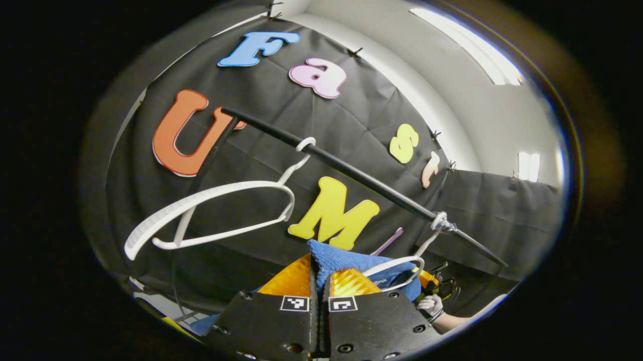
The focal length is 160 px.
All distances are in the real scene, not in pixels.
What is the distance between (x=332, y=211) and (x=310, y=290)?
1.605 feet

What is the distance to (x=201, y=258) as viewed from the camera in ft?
1.354

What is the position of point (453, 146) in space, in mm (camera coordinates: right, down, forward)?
(1251, -389, 1068)

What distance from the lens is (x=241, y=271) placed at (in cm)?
48.1

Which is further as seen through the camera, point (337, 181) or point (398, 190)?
point (398, 190)

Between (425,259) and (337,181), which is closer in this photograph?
(337,181)

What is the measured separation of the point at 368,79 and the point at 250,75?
51.1cm

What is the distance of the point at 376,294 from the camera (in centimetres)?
6.3

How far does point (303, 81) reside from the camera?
472 mm

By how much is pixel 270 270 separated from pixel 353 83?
93.4 cm

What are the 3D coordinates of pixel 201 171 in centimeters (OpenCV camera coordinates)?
(-21.8, -2.4, 24.0)

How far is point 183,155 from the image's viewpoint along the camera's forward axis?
0.357 metres

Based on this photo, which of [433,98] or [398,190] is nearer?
[398,190]

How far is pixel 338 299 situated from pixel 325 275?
0.037 meters

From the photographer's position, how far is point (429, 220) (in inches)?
7.17

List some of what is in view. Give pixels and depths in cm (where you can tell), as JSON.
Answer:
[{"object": "black rail", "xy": [351, 173], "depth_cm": 20.4}, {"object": "white hanger", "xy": [397, 273]}]

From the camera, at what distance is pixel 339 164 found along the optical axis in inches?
8.16

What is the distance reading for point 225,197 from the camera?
430 millimetres
